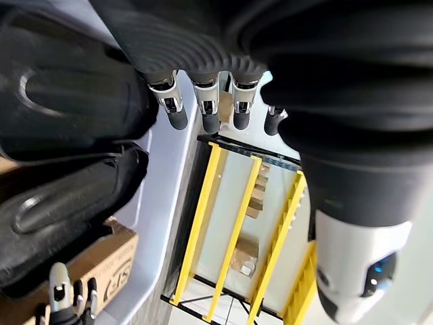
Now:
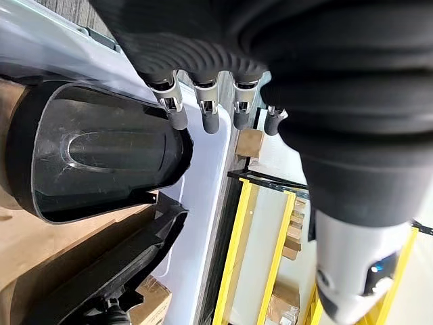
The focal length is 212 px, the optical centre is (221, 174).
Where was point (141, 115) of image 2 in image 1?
[102, 57]
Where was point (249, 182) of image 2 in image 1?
[218, 147]
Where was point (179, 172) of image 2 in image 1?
[145, 126]
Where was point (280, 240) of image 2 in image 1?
[245, 201]
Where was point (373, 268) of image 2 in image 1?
on the gripper
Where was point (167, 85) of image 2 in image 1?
on the gripper
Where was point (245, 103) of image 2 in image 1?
on the gripper
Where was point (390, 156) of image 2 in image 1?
on the gripper
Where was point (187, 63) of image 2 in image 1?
on the gripper
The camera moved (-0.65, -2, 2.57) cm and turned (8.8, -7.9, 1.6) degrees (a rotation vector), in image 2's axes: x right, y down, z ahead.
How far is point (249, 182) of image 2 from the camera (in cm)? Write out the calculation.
In image 1: (218, 147)
Lens distortion: small
Corrected for the turn = (218, 147) rotated by (-8.8, 7.9, -1.6) degrees = (247, 179)
Parallax in y = 179 − 182 = -3 px, too small to triangulate
Depth by eye ≈ 125.7 cm
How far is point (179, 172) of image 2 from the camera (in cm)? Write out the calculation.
In image 1: (145, 126)
Lens distortion: small
Corrected for the turn = (145, 126) rotated by (-8.8, 7.9, -1.6) degrees = (177, 162)
Parallax in y = 162 − 172 = -10 px
Pixels from centre = 162 − 174 = -12 px
Depth = (focal length × move down − pixels from centre × move ahead) / parallax = (212 × (-2) − (-12) × 2.57) / (-10) = (-424 − (-30.84)) / (-10) = -393.16 / (-10) = 39.3 cm
